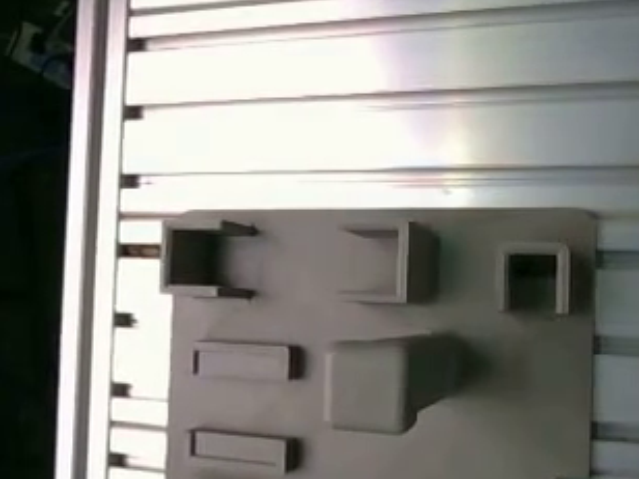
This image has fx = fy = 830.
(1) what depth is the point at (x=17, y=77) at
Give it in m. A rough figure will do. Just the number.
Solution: 1.44
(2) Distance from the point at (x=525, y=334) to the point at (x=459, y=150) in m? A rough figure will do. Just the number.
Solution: 0.09
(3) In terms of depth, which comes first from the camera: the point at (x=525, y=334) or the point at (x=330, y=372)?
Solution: point at (x=330, y=372)
